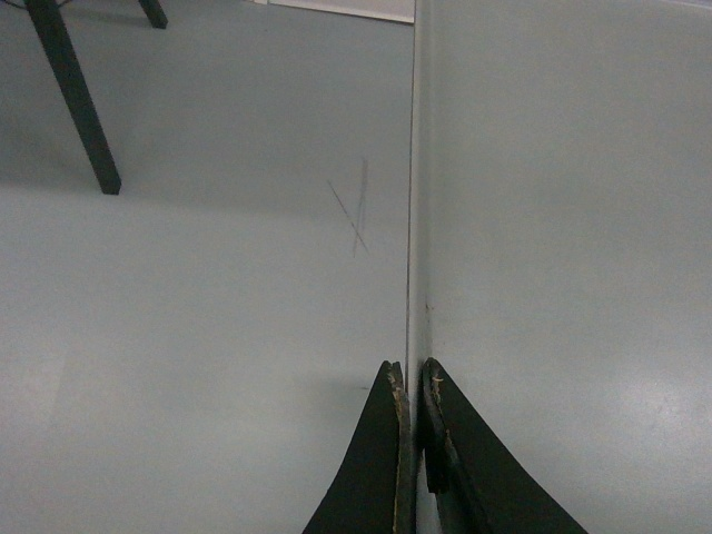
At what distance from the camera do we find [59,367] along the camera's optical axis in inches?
34.85

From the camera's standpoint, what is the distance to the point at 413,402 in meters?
0.095

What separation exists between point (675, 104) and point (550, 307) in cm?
9.8

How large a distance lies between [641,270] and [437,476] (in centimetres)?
8.9

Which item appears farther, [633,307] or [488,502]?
[633,307]

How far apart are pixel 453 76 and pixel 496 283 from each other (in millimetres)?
74

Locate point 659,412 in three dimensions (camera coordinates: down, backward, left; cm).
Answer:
(3.5, -11.2, -7.3)

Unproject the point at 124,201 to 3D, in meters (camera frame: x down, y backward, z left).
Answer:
(-0.168, -1.039, 0.563)

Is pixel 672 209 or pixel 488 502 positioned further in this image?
pixel 672 209

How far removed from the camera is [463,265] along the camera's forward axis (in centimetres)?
12.2

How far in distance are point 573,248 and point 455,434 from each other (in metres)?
0.078

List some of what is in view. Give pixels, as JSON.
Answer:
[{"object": "grey floor", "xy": [200, 312]}]

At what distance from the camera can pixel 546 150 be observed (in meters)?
0.142

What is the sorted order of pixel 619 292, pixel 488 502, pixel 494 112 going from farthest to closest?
pixel 494 112 > pixel 619 292 > pixel 488 502

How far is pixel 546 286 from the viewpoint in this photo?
0.403 feet

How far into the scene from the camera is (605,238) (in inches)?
5.20

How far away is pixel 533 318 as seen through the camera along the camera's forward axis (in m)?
0.118

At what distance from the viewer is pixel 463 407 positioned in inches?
3.18
